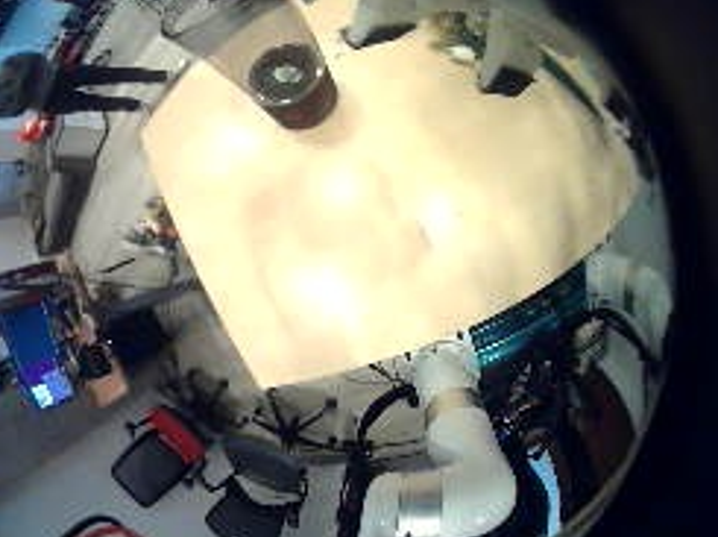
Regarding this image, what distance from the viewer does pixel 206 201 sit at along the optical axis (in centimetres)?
35.9

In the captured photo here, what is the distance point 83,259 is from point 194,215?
3.057 meters

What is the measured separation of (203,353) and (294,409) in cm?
82.5

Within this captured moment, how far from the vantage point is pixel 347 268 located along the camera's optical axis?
366mm

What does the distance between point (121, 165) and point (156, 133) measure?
1.774m

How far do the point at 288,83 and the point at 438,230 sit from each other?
28.3 centimetres

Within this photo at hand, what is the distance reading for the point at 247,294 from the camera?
390 mm

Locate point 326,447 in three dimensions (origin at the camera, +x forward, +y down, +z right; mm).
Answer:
(1262, 1251, -133)

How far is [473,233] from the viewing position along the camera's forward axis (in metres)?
0.342

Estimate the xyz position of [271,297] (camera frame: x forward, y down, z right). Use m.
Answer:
(0.386, 0.055, -0.162)

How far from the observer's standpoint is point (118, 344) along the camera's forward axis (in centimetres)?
92.7

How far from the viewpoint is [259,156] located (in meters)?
0.339

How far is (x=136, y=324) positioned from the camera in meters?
1.121

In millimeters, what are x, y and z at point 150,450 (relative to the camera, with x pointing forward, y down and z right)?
(783, 1403, -1405)

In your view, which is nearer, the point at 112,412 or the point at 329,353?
the point at 329,353

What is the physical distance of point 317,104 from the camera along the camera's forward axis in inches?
10.65

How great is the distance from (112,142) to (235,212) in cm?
236.6

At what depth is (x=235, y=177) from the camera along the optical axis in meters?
0.348

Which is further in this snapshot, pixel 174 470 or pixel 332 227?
pixel 174 470

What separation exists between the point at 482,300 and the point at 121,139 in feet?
8.593

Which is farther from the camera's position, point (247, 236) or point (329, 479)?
point (329, 479)
